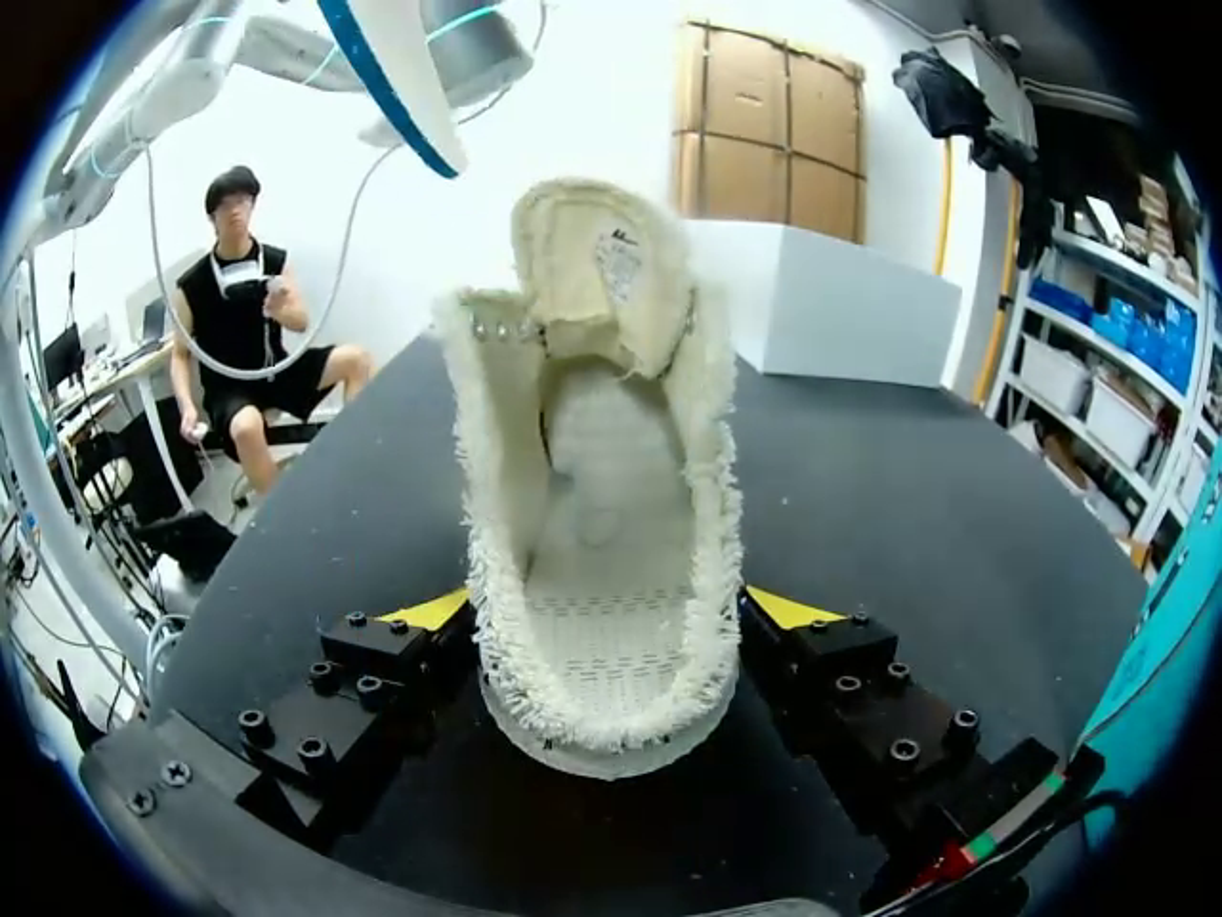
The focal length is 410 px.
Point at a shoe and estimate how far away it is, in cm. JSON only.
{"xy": [602, 480], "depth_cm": 16.5}
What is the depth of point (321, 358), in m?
1.073
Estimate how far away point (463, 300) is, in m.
0.125
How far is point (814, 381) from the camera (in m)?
0.355
